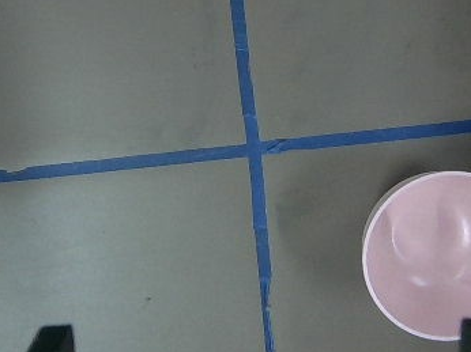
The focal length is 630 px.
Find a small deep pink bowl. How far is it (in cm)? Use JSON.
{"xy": [451, 239], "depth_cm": 47.8}
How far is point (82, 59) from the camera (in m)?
0.472
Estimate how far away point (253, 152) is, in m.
0.478
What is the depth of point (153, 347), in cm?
49.6
